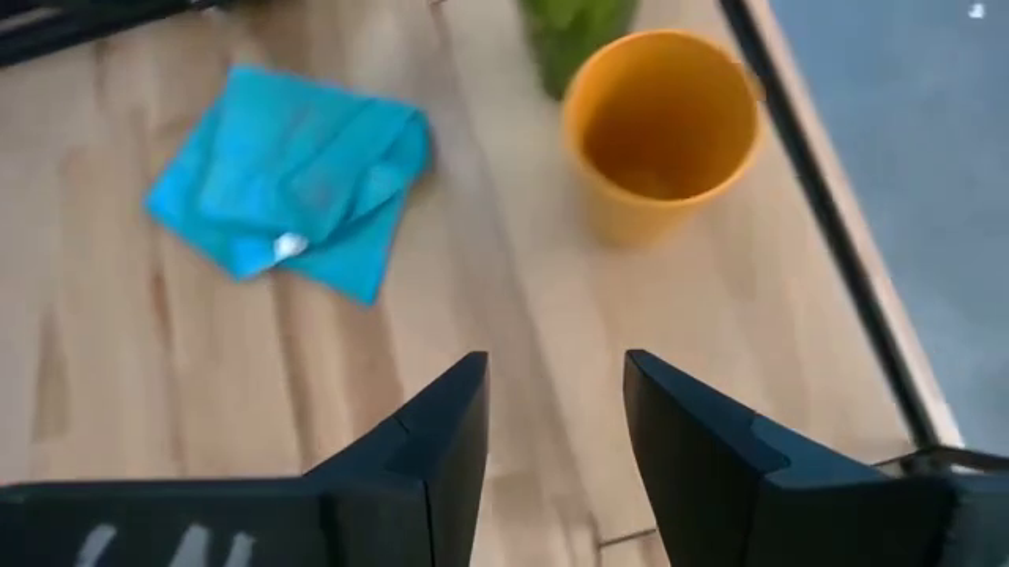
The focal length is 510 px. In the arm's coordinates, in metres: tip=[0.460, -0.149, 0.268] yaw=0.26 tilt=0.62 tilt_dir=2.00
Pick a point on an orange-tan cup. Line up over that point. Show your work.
Orange-tan cup: pixel (659, 101)
Where the gripper would land: (573, 400)
Error right in the picture ≈ 0.049 m
Error up in the picture ≈ 0.154 m
Picture right, in the arm's axes = (cos(yaw), sin(yaw)) = (cos(0.26), sin(0.26)) = (0.966, 0.257)
Picture up, in the arm's axes = (-sin(yaw), cos(yaw)) = (-0.257, 0.966)
Move = error right × picture right + error up × picture up = 0.049 × (0.966, 0.257) + 0.154 × (-0.257, 0.966) = (0.008, 0.161) m
New position = tip + move = (0.460, -0.149) + (0.008, 0.161) = (0.468, 0.012) m
Distance to move = √(0.008² + 0.161²) = 0.161 m
Lined up to begin with (within 0.02 m)? 0.161 ≥ 0.02, so no
